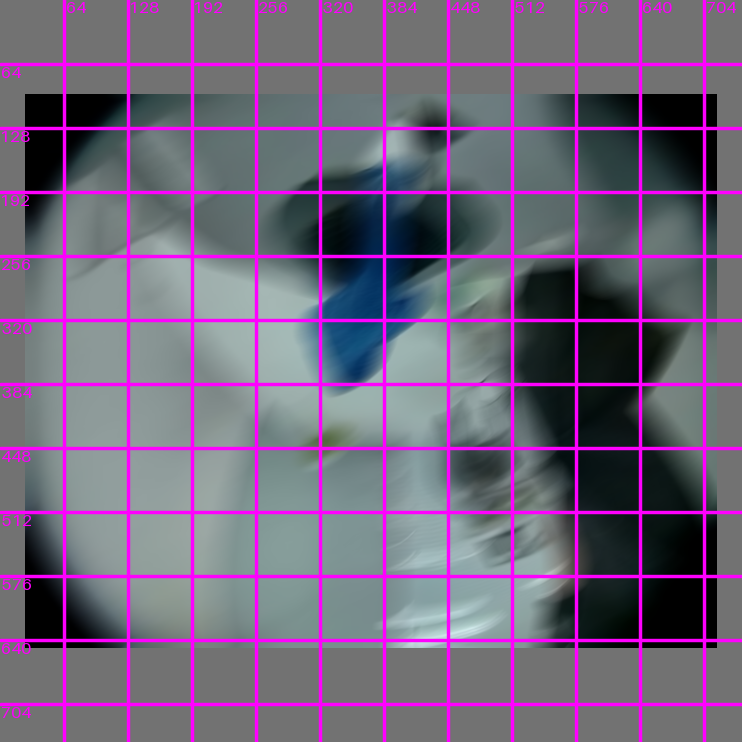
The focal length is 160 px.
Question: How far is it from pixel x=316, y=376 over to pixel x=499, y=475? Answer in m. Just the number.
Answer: 0.352

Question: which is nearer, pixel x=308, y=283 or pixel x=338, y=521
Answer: pixel x=308, y=283

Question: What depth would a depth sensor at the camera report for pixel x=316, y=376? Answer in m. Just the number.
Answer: 0.347

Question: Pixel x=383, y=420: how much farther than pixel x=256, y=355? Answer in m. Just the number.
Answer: 0.192

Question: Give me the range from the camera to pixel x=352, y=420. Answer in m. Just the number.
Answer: 0.497

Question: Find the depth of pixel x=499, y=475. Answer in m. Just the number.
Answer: 0.132

